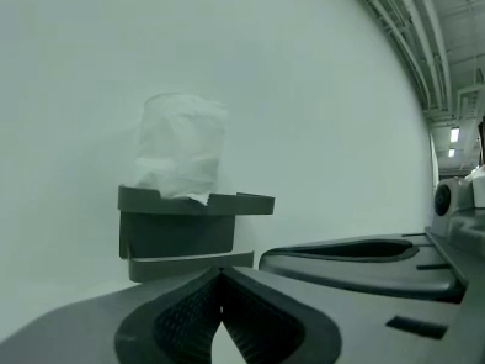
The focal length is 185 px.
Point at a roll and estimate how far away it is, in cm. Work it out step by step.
Location: (179, 147)
Endpoints: (169, 197), (189, 93)
Span in pixels = √((189 − 169)² + (197 − 93)²) = 106 px
True span ≈ 9.5 cm
Distance = focal length × true span ÷ span in pixels = 185 × 9.5 ÷ 106 = 16.6 cm
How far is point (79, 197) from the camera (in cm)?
19.8
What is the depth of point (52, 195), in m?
0.182
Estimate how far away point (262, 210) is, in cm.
20.3
